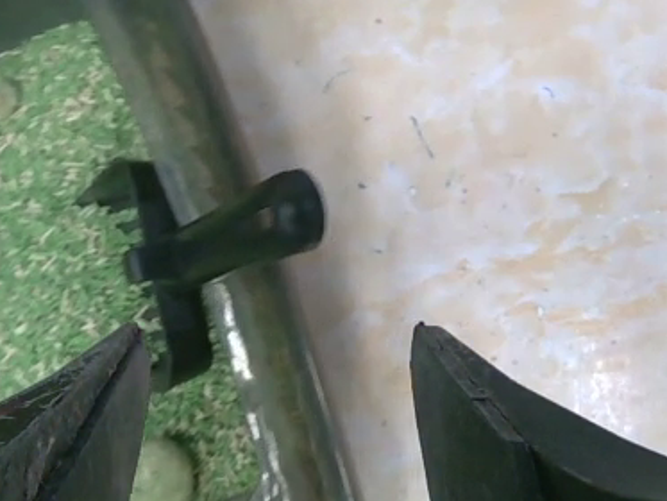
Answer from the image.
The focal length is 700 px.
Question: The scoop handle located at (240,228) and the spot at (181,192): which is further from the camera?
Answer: spot at (181,192)

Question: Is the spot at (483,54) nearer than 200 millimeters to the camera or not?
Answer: No.

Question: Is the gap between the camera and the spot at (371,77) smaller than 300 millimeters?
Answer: No.

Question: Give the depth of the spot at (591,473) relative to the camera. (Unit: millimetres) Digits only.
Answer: 74

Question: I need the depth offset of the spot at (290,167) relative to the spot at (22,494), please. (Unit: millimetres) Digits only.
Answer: 287

